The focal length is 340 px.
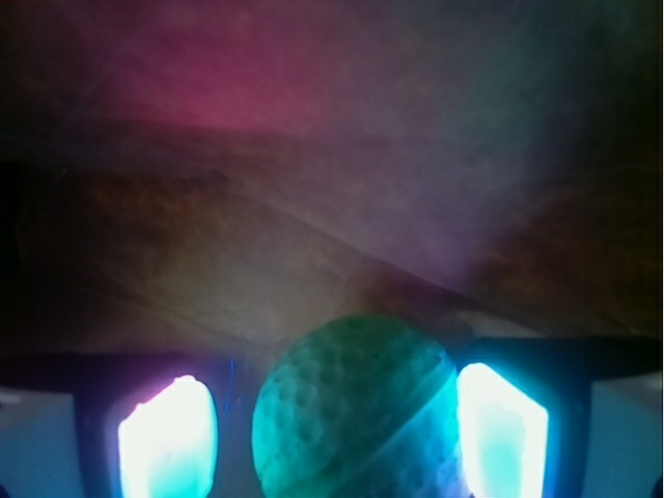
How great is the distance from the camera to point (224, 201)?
0.115 metres

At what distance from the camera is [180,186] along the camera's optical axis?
4.54 inches

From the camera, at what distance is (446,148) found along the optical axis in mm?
107

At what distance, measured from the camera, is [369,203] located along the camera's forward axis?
0.356 feet

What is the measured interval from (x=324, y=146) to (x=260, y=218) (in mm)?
31

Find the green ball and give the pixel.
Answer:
(352, 410)

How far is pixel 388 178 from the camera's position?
10.8 cm

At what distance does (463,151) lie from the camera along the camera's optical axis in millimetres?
106

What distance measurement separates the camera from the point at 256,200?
114 millimetres

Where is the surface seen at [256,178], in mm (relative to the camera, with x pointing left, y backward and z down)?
(19, -113, -25)

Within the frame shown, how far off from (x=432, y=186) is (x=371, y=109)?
1.23 inches

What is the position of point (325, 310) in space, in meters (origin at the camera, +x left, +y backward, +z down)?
(-0.003, -0.109, 0.018)

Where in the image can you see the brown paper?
(311, 239)

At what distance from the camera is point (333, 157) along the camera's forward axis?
111mm
